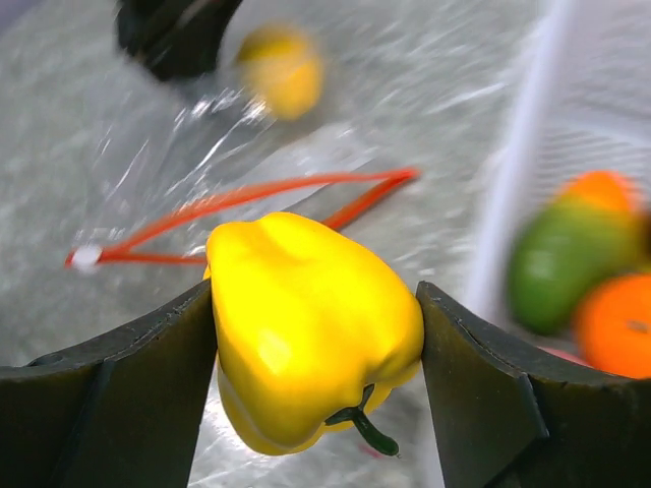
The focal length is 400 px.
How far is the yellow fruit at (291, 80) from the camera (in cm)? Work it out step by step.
Real size ~ 7.6 cm
Edges: (256, 29), (310, 109)
Apparent size = sqrt((310 - 256)**2 + (109 - 29)**2) = 97 px
Depth = focal length * real size / apparent size = 400 * 7.6 / 97 = 31.3 cm
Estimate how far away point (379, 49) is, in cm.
38.5
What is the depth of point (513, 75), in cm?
36.3
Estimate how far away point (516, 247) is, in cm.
25.7
